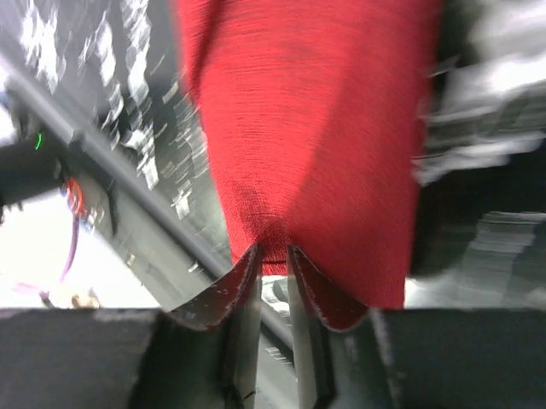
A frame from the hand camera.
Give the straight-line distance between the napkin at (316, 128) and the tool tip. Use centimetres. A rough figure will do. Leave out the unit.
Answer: 6
